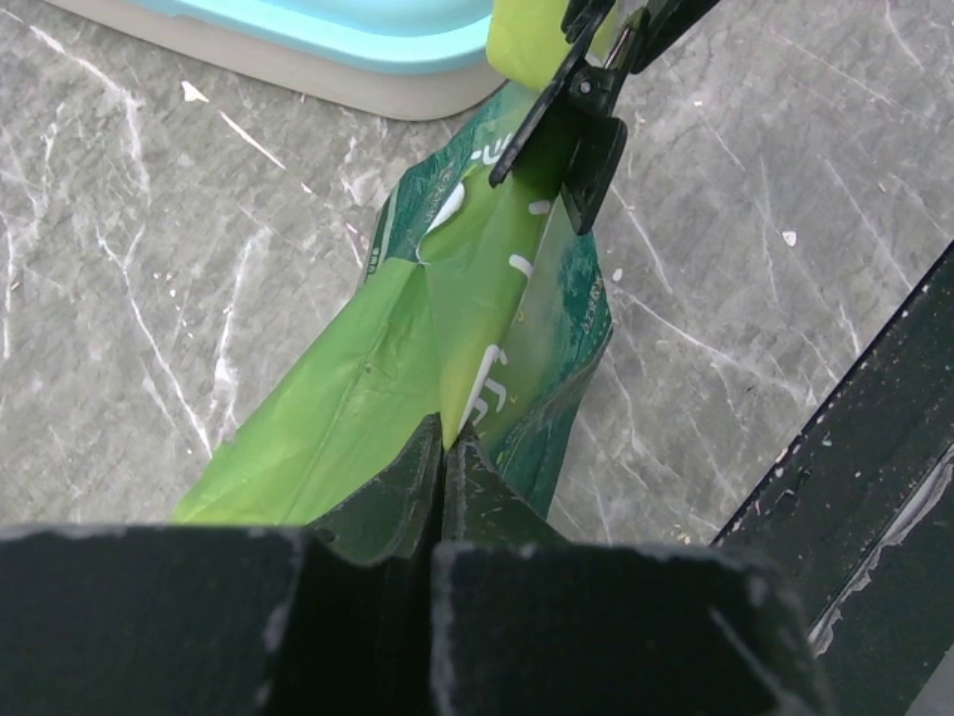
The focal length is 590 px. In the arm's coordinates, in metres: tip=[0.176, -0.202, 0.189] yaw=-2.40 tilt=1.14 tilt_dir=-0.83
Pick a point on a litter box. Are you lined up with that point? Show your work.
Litter box: at (392, 58)
Spot straight below the gripper: (465, 477)
Error right in the image ≈ -0.035 m
Error up in the image ≈ 0.184 m
Image right, in the arm's axes = (cos(yaw), sin(yaw)) = (cos(-2.40), sin(-2.40)) = (-0.737, -0.675)
Image up, in the arm's axes = (-sin(yaw), cos(yaw)) = (0.675, -0.737)
Move = error right · image right + error up · image up = -0.035 · (-0.737, -0.675) + 0.184 · (0.675, -0.737) = (0.150, -0.112) m
New position = tip + move = (0.176, -0.202) + (0.150, -0.112) = (0.326, -0.314) m
Length of the move = √(0.150² + (-0.112)²) = 0.187 m
Lined up (within 0.02 m)? 0.187 ≥ 0.02, so no
